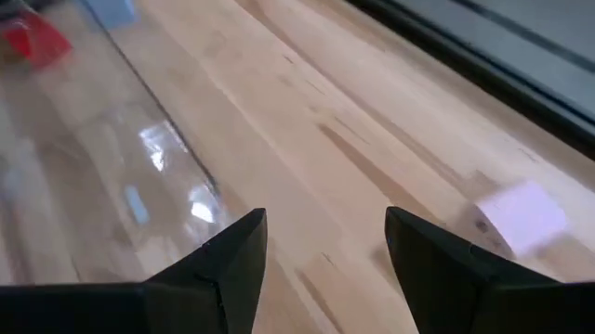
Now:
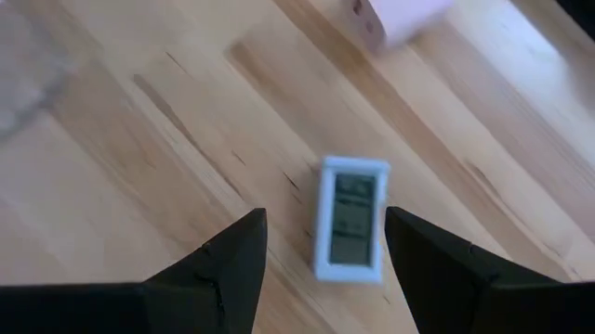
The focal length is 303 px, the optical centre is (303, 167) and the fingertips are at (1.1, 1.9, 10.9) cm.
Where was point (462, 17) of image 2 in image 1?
[580, 234]
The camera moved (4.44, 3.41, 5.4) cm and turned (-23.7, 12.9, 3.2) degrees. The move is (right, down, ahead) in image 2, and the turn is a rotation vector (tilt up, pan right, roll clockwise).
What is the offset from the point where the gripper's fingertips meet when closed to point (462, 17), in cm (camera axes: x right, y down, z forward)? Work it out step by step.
In image 1: (580, 234)
Lens distortion: small
Without the rotation = (580, 234) rotated by (23.7, -12.9, -3.2) degrees = (475, 94)
Shift in y = 94 - 17 = 77 px
Pixels from centre = 94 - 167 = -73 px
Depth = (focal length · move down - pixels from centre · move ahead) / shift = (303 · 3.41 - (-73) · 5.4) / 77 = (1033.23 - (-394.2)) / 77 = 1427.43 / 77 = 18.5 cm
Right of the camera ≈ 9.9 cm
Down from the camera ≈ -9.2 cm
From the fingertips = (right, down, depth) - fingertips = (9.9, -9.2, 18.5) - (1.1, 1.9, 10.9) = (8.8, -11.1, 7.6) cm
Between the fingers? no
